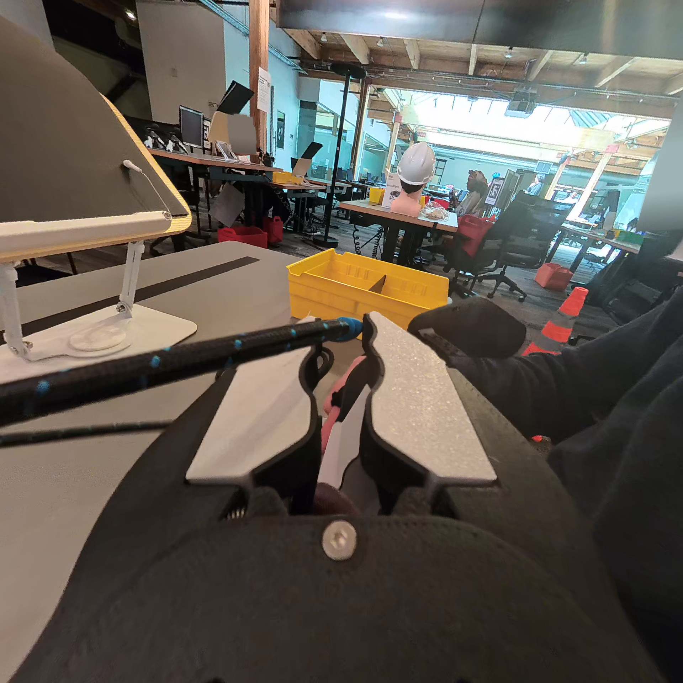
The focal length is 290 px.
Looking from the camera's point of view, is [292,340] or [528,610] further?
[292,340]

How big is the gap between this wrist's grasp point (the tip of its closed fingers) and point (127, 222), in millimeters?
350

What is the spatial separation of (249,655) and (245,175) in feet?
10.068

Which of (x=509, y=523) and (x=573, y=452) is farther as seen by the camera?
(x=573, y=452)

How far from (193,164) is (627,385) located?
277.7cm

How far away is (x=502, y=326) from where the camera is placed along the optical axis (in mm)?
175

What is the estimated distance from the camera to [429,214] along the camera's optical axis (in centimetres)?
195.9

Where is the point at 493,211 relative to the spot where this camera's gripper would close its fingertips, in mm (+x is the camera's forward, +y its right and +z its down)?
(3484, 1920, -1631)

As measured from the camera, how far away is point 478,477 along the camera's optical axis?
0.205 ft

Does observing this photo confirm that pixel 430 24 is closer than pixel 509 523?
No

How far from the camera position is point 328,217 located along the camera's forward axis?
4045 millimetres

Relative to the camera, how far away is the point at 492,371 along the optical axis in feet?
1.244

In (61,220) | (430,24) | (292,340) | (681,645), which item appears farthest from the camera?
(430,24)

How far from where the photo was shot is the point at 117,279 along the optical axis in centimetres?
59.8

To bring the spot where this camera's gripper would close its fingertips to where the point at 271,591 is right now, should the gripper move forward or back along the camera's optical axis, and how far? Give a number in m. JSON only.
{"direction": "back", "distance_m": 0.100}

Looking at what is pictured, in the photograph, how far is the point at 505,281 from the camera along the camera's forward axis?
131.00 inches

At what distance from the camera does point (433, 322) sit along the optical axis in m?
0.217

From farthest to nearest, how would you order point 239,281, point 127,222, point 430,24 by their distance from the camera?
point 430,24 > point 239,281 > point 127,222

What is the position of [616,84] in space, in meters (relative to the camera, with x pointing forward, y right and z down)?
(4.648, 4.464, -4.169)

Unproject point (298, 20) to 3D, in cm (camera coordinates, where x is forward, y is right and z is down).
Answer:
(357.3, -53.4, -399.8)

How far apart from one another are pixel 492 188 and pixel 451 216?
1741 millimetres

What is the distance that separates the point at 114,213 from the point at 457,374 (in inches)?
17.24

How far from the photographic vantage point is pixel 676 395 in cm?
22.3

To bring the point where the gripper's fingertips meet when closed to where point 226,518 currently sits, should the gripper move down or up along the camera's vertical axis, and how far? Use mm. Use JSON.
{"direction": "down", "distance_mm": 46}

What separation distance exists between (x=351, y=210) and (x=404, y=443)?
213.5 cm

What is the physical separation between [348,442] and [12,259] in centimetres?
35.3

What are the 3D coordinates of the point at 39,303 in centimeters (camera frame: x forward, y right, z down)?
(48.1, -50.6, -6.4)
